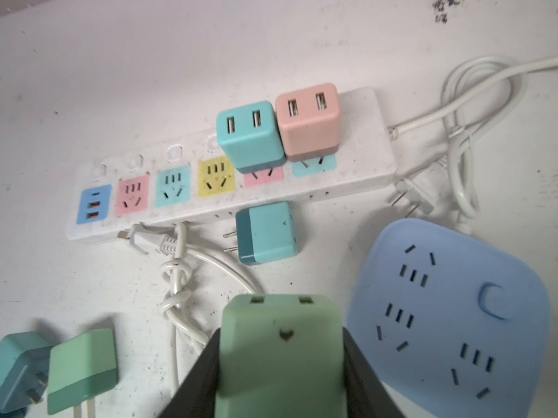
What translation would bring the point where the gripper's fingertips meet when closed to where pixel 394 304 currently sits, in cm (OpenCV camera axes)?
(7.2, 0.6, 5.1)

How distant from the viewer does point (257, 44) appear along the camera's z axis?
282mm

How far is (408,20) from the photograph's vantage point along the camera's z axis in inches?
9.53

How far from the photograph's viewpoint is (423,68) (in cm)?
22.2

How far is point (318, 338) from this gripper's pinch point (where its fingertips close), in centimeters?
2.8

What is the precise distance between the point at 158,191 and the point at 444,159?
24.0cm

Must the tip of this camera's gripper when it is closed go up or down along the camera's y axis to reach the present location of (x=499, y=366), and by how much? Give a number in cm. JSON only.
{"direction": "down", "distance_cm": 3.1}

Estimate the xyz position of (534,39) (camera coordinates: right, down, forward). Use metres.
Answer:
(0.228, -0.142, 0.205)

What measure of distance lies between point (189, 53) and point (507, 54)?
1.124 ft

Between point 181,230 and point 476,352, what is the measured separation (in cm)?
21.3

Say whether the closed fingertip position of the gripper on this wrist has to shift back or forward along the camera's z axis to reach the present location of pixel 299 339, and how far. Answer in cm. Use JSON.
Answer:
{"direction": "back", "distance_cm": 2.2}

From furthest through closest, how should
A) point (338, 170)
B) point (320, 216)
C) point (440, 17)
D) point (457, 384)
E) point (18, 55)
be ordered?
point (18, 55)
point (440, 17)
point (320, 216)
point (338, 170)
point (457, 384)

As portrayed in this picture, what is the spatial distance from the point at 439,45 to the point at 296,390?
0.295m

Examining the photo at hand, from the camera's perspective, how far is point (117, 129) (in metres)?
0.294

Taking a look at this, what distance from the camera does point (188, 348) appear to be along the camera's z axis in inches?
7.80

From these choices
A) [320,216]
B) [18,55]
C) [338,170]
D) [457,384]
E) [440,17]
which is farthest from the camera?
[18,55]

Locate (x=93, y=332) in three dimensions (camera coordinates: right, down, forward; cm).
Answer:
(-15.4, 9.6, 19.8)

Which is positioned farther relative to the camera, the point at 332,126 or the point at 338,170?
the point at 338,170

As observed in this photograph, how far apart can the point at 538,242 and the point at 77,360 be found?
354 millimetres

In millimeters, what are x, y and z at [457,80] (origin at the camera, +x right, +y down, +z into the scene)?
(163, -110, 211)

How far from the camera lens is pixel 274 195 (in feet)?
0.613

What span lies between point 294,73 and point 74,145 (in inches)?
11.49

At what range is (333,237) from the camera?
7.74 inches

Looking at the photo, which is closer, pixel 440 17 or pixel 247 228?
pixel 247 228

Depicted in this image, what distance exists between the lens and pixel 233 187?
7.76 inches

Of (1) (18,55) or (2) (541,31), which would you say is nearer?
(2) (541,31)

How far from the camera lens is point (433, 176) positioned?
0.581 feet
